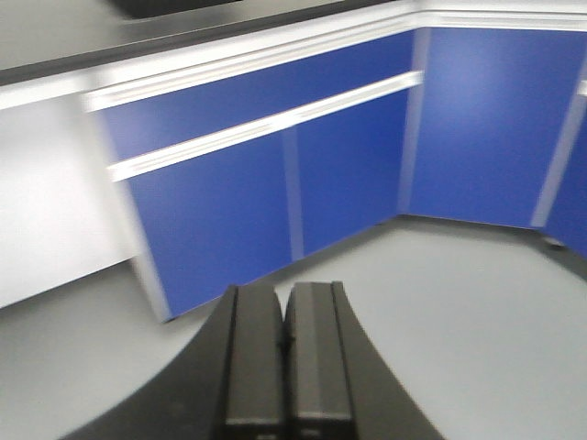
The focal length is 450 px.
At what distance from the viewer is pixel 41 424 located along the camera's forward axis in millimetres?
993

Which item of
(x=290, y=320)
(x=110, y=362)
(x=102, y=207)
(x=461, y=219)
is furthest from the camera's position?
(x=461, y=219)

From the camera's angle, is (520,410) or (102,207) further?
(102,207)

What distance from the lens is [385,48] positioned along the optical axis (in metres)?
1.036

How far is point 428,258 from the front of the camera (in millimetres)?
1375

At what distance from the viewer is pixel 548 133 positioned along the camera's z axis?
1.151 meters

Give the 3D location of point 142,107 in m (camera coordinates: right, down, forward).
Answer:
(-0.252, -0.166, 0.809)

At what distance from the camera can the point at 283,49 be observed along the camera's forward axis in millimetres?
901

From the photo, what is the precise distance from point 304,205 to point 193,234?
0.980ft

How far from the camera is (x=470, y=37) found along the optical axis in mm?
1048

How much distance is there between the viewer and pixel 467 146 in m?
1.224

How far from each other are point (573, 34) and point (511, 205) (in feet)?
1.628

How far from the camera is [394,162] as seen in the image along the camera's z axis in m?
1.255

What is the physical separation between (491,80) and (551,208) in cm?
45.0

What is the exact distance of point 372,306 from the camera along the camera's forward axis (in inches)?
49.04

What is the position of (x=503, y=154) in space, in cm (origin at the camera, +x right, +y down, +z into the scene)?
(58.0, -12.4, 121.8)

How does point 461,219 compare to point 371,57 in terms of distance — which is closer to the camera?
point 371,57

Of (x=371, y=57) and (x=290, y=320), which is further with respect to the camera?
(x=371, y=57)

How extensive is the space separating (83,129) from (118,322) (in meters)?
0.509

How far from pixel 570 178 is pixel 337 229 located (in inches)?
24.38

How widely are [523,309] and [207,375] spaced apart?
1.318 meters

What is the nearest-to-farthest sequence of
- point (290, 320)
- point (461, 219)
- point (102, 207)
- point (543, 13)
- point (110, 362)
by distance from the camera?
point (290, 320) → point (543, 13) → point (110, 362) → point (102, 207) → point (461, 219)

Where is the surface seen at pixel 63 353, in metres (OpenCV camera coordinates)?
(-0.547, 0.378, 1.135)
